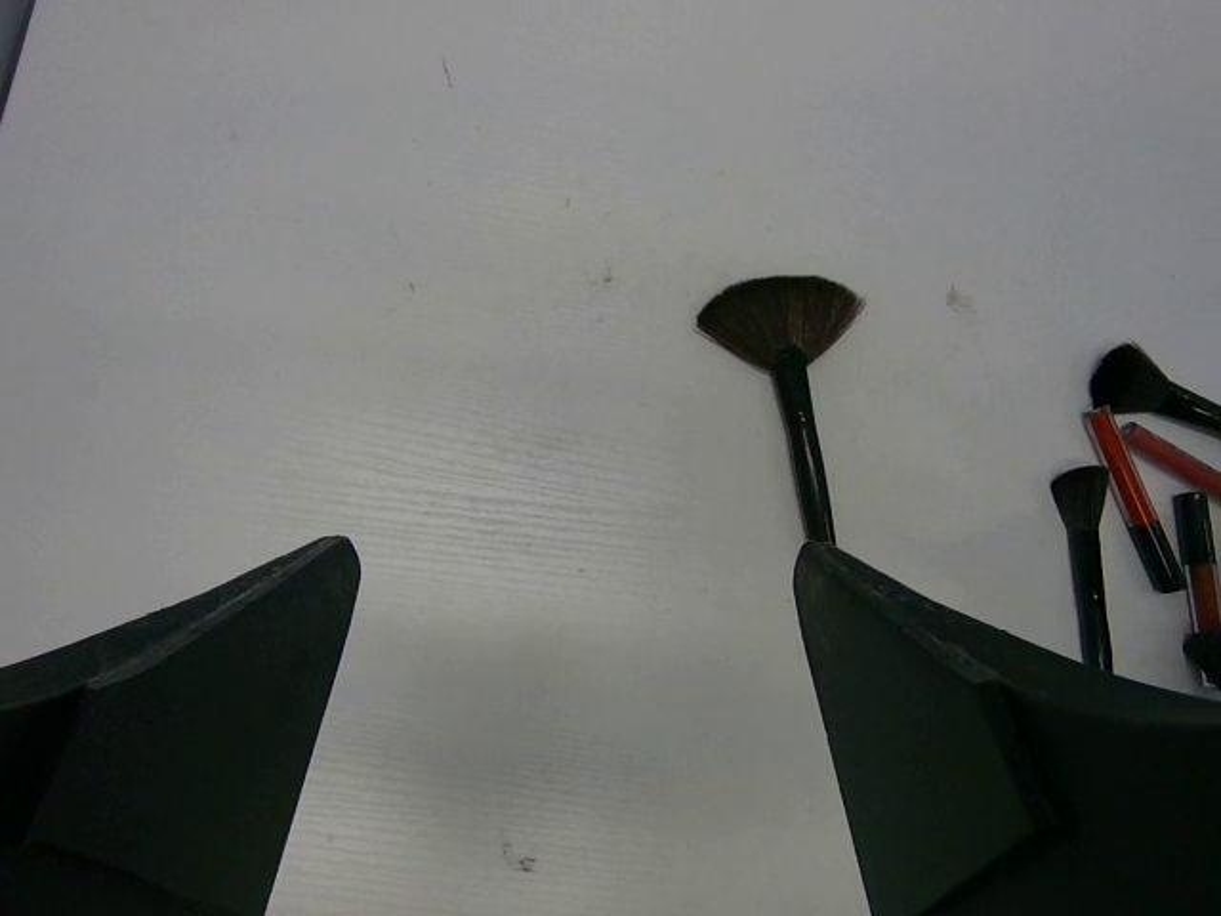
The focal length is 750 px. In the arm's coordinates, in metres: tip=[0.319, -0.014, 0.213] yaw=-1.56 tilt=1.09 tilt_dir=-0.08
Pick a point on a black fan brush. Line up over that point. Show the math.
Black fan brush: pixel (1130, 382)
Where the gripper would land: (516, 589)
Error right in the image: about 0.322 m
Error up in the image: about 0.112 m
Image right, in the arm's axes = (cos(yaw), sin(yaw)) = (cos(-1.56), sin(-1.56)) = (0.011, -1.000)
Image up, in the arm's axes = (-sin(yaw), cos(yaw)) = (1.000, 0.011)
Move = error right * image right + error up * image up = 0.322 * (0.011, -1.000) + 0.112 * (1.000, 0.011) = (0.116, -0.321) m
New position = tip + move = (0.319, -0.014) + (0.116, -0.321) = (0.435, -0.335) m
Distance to move = sqrt(0.116^2 + (-0.321)^2) = 0.341 m
Already lined up (within 0.02 m)? 0.341 >= 0.02, so no
